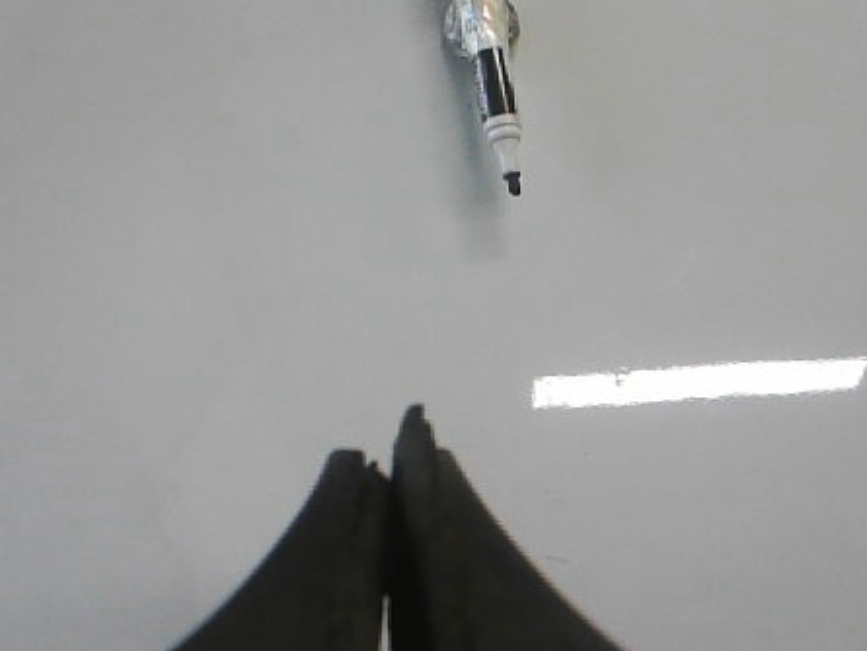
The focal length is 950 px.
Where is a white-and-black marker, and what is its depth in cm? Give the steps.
Pixel: (482, 22)
Edge pixels: (449, 37), (517, 32)
Size in pixels = √((517 - 449)² + (37 - 32)²) = 68 px
Real size ≈ 2.7 cm
Depth = focal length × real size / size in pixels = 950 × 2.7 / 68 = 37.7 cm
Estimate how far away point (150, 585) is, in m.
0.367
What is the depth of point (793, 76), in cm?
38.4
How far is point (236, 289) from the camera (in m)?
0.387
